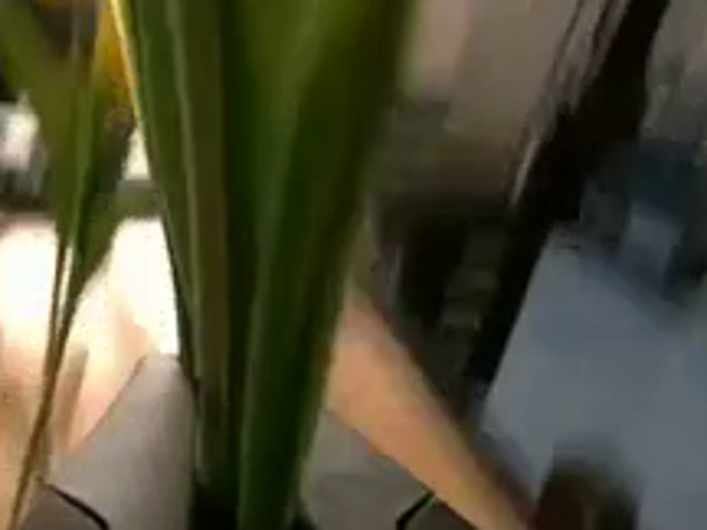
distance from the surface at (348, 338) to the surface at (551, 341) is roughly 2497 mm
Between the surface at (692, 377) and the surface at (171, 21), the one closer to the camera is the surface at (171, 21).
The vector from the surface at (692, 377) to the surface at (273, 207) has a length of 3347 mm.
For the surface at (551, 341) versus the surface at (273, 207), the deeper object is the surface at (551, 341).
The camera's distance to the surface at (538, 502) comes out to 691 mm.
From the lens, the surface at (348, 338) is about 830 mm away.
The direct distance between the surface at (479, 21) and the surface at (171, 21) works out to 3984 mm.
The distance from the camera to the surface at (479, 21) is 3945 mm.
